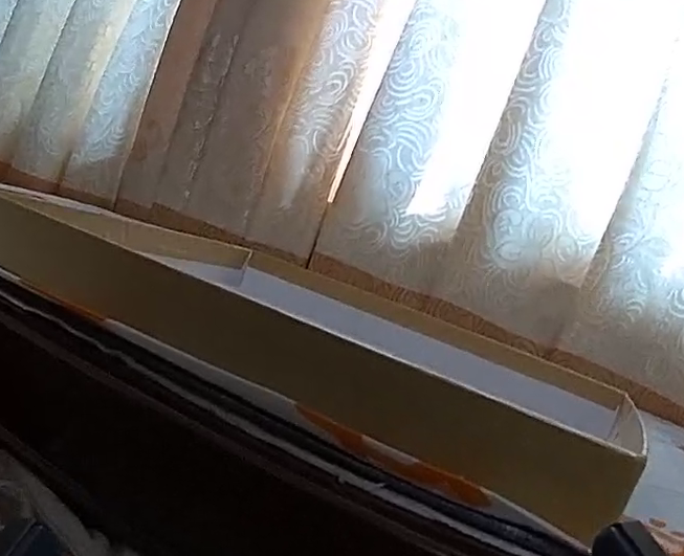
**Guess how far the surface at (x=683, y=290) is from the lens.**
Approx. 58.6 cm.

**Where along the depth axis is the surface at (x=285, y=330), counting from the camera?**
Approx. 17.9 cm.

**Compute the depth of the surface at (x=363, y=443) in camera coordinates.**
Approx. 16.1 cm.

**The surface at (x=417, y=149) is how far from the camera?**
Approx. 69.5 cm.

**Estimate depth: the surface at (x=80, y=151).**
Approx. 87.2 cm.

